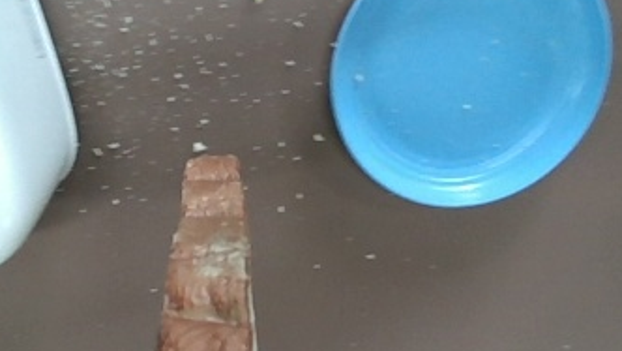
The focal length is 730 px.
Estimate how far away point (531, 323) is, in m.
0.62
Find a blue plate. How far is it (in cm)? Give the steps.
Position in the image: (471, 62)
Opposite edges: (334, 64), (609, 64)
Span in pixels = 609 - 334 = 275 px
Actual span ≈ 19.6 cm
Distance from the camera = focal length × actual span / span in pixels = 730 × 19.6 / 275 = 52.0 cm
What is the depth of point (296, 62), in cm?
51.6
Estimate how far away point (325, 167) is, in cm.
54.9
